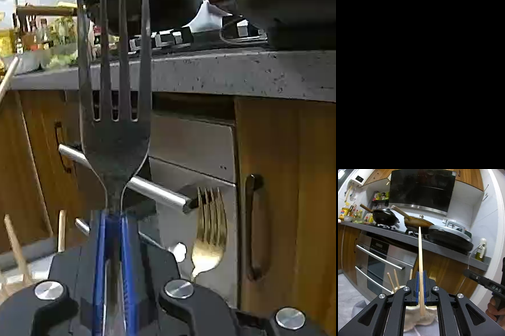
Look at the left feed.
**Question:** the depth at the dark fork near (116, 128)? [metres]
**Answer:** approximately 0.135 metres

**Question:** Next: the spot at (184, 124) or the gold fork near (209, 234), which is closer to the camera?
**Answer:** the gold fork near (209, 234)

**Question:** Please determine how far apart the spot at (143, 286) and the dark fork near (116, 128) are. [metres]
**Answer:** approximately 0.069 metres

